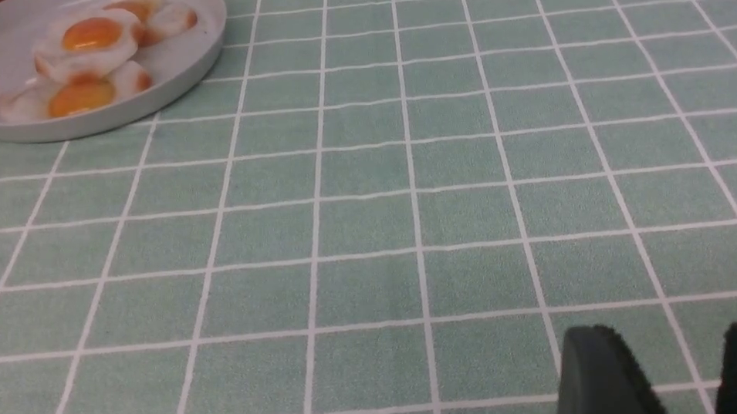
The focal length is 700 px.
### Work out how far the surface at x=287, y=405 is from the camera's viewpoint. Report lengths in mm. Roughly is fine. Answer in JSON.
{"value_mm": 266}

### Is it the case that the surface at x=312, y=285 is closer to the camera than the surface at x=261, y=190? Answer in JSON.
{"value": true}

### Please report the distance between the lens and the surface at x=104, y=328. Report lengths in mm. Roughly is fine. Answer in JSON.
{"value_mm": 303}

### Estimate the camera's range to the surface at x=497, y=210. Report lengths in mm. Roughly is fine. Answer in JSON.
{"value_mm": 331}

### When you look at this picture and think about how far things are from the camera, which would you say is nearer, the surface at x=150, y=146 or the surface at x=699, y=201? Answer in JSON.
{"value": "surface at x=699, y=201"}

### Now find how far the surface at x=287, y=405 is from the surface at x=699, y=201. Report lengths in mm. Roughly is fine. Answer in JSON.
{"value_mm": 206}

